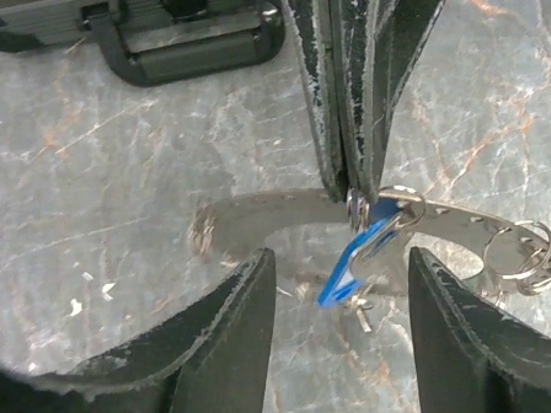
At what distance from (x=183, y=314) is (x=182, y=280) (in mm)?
287

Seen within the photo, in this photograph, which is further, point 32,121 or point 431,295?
point 32,121

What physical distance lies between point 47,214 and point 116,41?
137mm

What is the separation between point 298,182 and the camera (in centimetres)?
39.0

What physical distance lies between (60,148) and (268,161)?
0.531 ft

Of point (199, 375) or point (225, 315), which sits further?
point (225, 315)

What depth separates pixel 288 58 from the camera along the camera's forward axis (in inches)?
16.56

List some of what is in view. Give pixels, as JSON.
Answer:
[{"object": "thin silvery jagged metal keyring", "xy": [458, 218]}]

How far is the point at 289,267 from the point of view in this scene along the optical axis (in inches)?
14.67

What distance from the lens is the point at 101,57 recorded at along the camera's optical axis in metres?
0.449

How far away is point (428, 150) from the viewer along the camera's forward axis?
380 mm

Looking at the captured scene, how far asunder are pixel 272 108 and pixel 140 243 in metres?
0.139

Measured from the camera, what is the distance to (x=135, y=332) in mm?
379

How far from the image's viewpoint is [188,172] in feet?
1.334

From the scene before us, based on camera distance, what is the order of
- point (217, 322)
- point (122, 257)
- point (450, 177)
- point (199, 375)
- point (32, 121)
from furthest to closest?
point (32, 121) → point (122, 257) → point (450, 177) → point (217, 322) → point (199, 375)

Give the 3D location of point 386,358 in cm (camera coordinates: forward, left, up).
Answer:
(34.5, -7.4, -10.0)

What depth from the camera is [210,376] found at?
3.18 inches

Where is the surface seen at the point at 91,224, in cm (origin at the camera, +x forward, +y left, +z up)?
(40.8, 13.2, -1.3)
